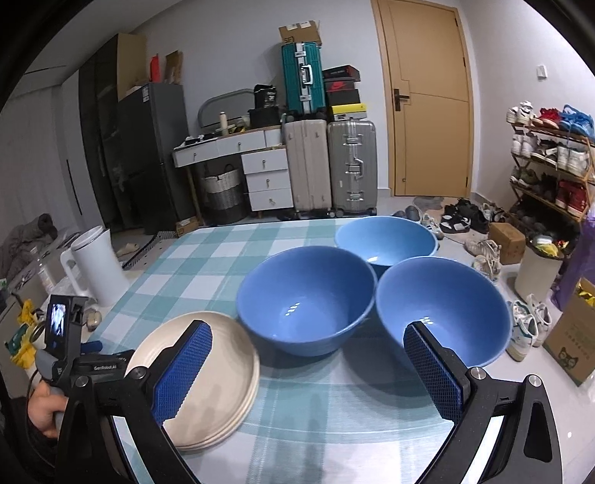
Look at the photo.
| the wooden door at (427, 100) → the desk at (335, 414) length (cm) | 272.1 |
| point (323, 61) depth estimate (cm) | 184.0 |
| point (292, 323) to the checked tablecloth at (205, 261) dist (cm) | 32.1 |
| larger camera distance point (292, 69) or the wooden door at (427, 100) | wooden door at (427, 100) |
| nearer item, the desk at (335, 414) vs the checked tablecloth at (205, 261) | desk |
